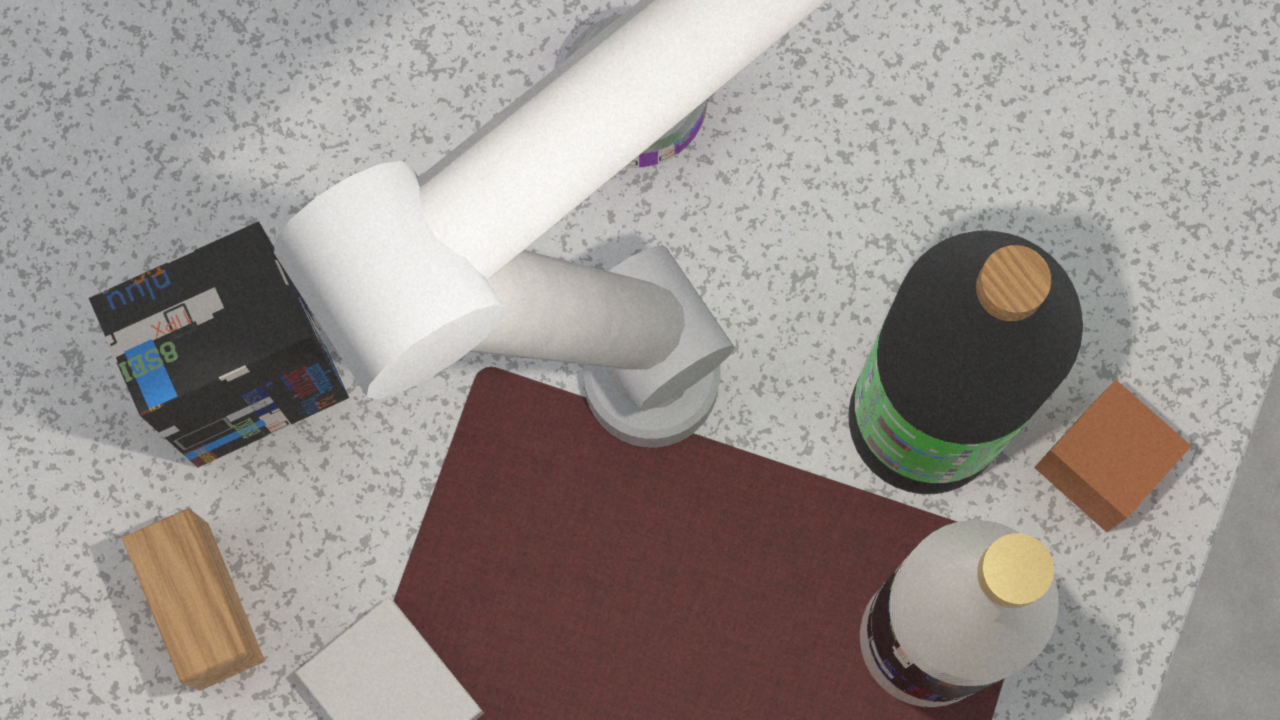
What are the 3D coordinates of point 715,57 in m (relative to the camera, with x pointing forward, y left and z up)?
(0.826, -0.028, 0.111)

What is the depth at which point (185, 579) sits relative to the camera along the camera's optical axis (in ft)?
3.924

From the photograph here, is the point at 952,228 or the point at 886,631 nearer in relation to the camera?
the point at 886,631

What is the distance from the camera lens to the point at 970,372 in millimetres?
1019

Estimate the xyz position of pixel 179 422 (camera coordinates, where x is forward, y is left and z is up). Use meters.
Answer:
(1.163, 0.238, -0.032)

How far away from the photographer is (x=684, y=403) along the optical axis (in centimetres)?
123.9

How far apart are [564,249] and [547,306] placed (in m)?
0.391

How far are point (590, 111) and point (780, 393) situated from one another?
0.493m

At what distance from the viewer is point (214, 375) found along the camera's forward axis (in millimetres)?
1122

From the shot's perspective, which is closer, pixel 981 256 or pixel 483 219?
pixel 483 219

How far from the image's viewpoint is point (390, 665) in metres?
1.221

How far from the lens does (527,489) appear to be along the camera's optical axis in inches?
49.77

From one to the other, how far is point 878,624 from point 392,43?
0.452 m

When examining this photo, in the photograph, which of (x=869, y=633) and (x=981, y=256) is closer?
(x=981, y=256)

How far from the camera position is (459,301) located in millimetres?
775

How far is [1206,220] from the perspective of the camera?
1.300 meters

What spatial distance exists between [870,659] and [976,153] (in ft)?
1.000
